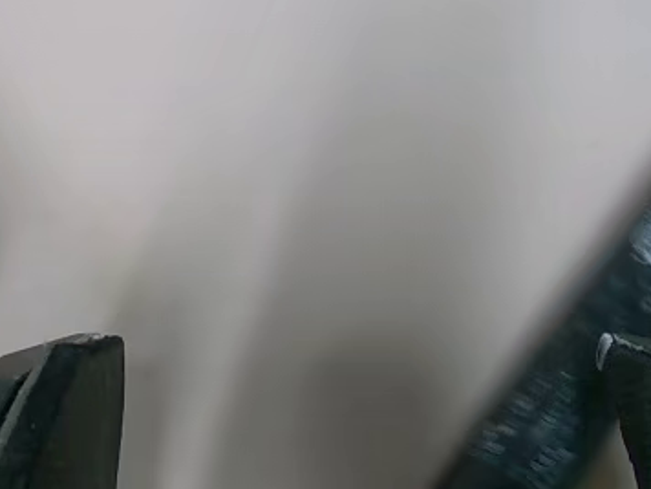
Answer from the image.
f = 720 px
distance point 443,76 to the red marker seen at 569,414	7.7 centimetres
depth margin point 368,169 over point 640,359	5.0 centimetres
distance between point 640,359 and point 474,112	7.0 centimetres
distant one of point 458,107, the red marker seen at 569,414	Point 458,107
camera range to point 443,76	15.4 centimetres
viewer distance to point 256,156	14.5 centimetres
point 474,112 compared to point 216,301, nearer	Point 216,301
